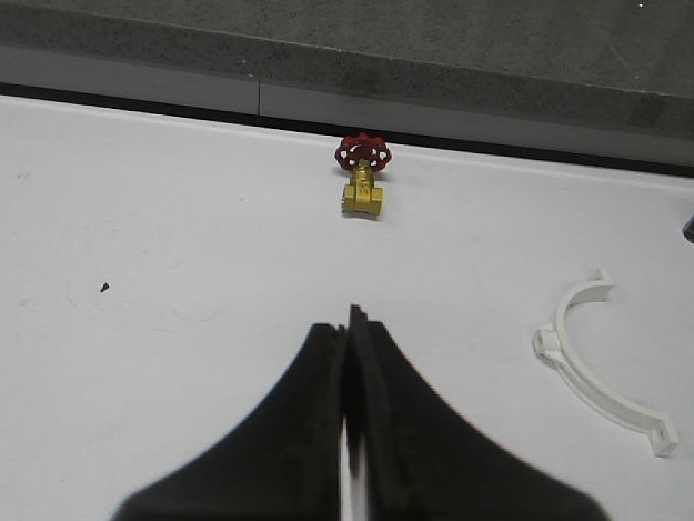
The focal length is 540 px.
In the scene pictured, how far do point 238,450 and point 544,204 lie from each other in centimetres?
51.5

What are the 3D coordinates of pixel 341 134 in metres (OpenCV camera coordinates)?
(-0.006, -0.136, 0.582)

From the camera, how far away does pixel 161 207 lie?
46.2cm

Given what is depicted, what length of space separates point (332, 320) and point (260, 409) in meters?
0.32

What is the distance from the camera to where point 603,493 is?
0.34 metres

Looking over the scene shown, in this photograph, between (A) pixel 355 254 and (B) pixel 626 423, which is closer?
(B) pixel 626 423

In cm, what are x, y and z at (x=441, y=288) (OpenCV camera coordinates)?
(7.7, 2.2, 44.3)

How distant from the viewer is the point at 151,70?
522mm

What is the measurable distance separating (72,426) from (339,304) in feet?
0.62

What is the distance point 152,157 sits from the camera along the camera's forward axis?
0.50 m

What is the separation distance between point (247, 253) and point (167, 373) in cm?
11.9

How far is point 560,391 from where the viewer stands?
1.284 ft

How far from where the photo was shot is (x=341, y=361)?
0.11m

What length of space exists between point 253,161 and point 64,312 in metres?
0.22

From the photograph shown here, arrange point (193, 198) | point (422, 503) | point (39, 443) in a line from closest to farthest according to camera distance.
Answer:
1. point (422, 503)
2. point (39, 443)
3. point (193, 198)

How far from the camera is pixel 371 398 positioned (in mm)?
90

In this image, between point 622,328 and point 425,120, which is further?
point 425,120

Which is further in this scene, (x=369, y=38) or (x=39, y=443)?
(x=369, y=38)

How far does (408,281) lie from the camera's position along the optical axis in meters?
0.44

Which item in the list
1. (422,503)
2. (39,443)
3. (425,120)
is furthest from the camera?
(425,120)

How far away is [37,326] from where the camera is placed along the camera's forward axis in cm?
36.8

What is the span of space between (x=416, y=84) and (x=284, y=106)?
0.14 m

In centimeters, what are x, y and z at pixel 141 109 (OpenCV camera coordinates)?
(-21.2, -15.6, 55.9)
